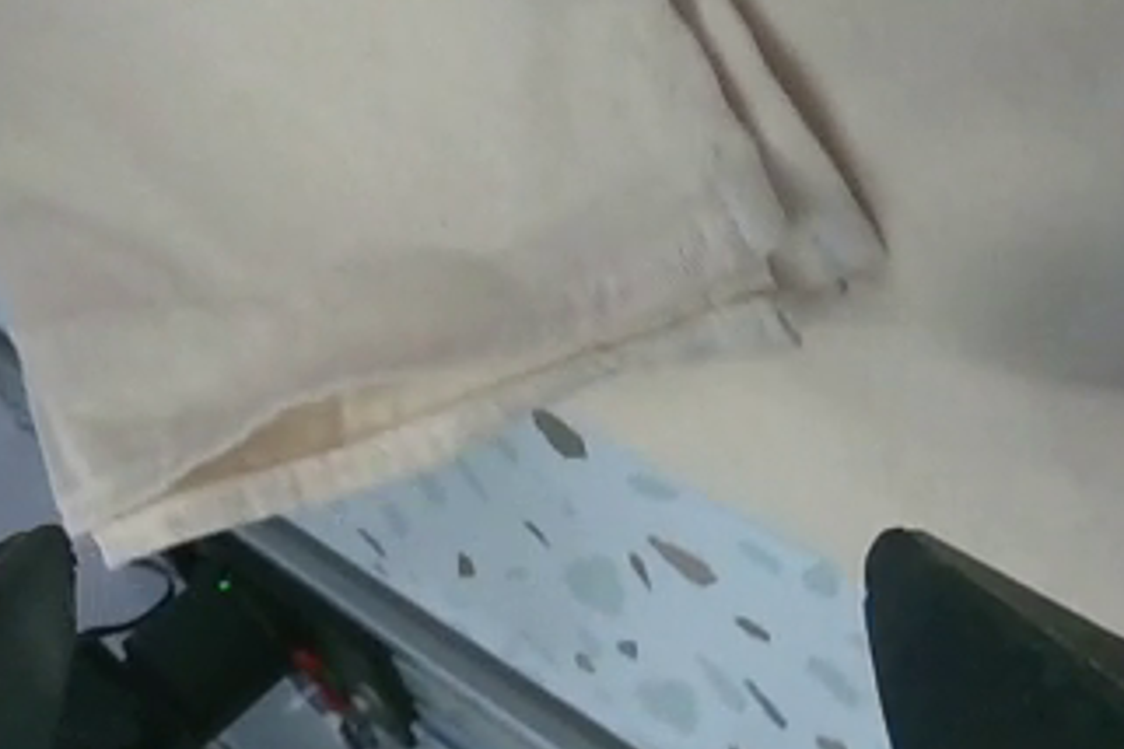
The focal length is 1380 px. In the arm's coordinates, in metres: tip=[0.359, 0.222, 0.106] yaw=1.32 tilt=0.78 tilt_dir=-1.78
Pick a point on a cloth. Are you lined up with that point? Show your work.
Cloth: at (372, 124)
Where the gripper would land, going straight down: (821, 244)
Gap right in the image ≈ -0.067 m
Gap up in the image ≈ -0.011 m, ignoring height (the point only appears above the landing spot because of the viewpoint)
Image right, in the arm's axes = (cos(yaw), sin(yaw)) = (cos(1.32), sin(1.32)) = (0.248, 0.969)
Image up, in the arm's axes = (-sin(yaw), cos(yaw)) = (-0.969, 0.248)
Move = gap right × image right + gap up × image up = -0.067 × (0.248, 0.969) + (-0.011) × (-0.969, 0.248) = (-0.006, -0.068) m
New position = tip + move = (0.359, 0.222) + (-0.006, -0.068) = (0.353, 0.154) m
Distance to move = √((-0.006)² + (-0.068)²) = 0.068 m
Lined up (within 0.02 m)? 0.068 ≥ 0.02, so no
